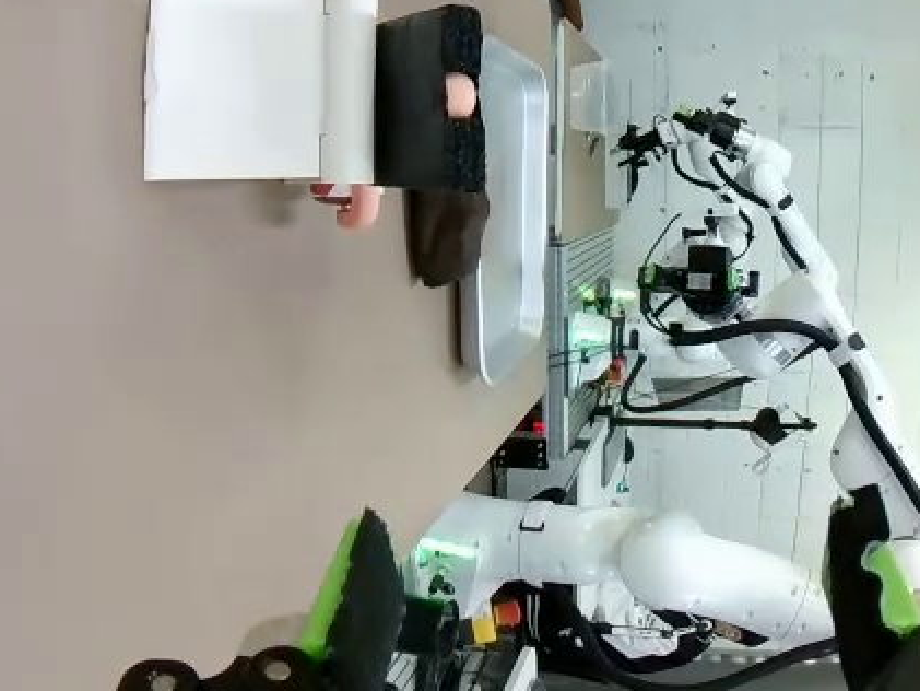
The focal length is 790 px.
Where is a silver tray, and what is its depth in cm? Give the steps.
Location: (505, 296)
Opposite edges: (500, 379), (508, 47)
Size in pixels = sqrt((508 - 500)**2 + (379 - 47)**2) = 332 px
Actual size ~ 37.2 cm
Depth = focal length * actual size / size in pixels = 790 * 37.2 / 332 = 88.5 cm
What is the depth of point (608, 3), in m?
3.920
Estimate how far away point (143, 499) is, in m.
0.333
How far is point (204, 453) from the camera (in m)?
0.384
